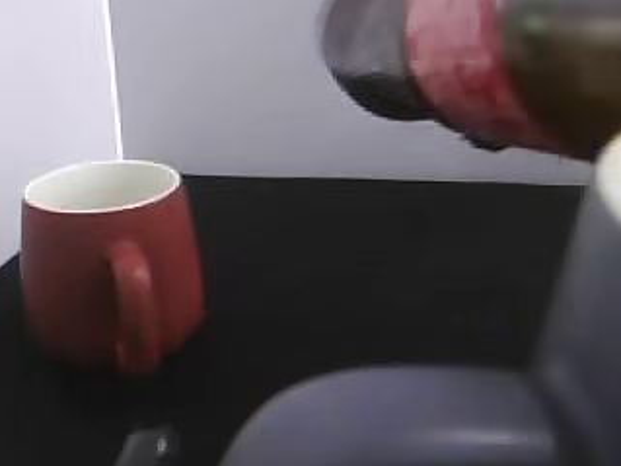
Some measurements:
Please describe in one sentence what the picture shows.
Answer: A red mug with a pale interior stands on a black surface before a light wall, while a blue-gray mug and a tilted, dark bottle-like object with a red band appear close to the camera on the right.
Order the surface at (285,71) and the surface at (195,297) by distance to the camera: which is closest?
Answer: the surface at (195,297)
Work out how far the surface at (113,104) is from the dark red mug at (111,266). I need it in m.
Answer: 0.305m
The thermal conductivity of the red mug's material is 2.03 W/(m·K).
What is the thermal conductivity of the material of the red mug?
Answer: The thermal conductivity of the red mug's material is 2.03 W/(m·K).
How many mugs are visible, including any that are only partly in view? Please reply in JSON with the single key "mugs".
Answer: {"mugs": 2}
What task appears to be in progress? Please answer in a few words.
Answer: Moving or tilting a bottle near mugs
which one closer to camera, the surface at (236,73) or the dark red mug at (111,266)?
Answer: the dark red mug at (111,266)
